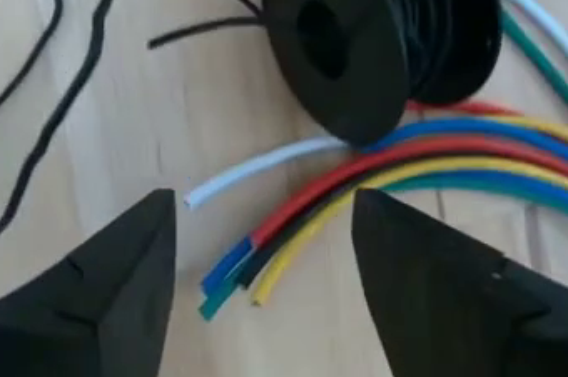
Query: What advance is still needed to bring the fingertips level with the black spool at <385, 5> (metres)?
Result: 0.044 m
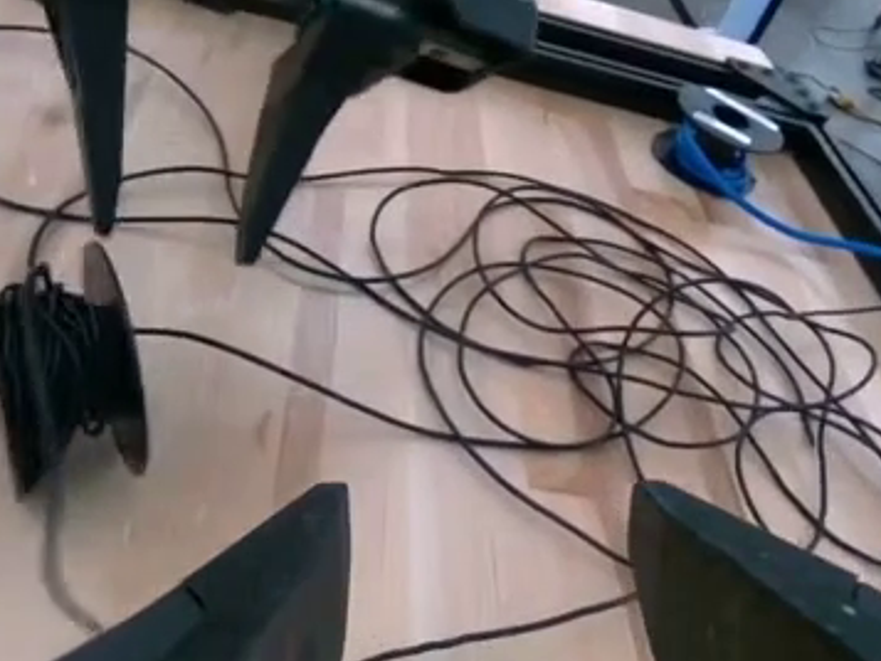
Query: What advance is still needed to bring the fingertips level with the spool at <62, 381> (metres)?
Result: 0.100 m
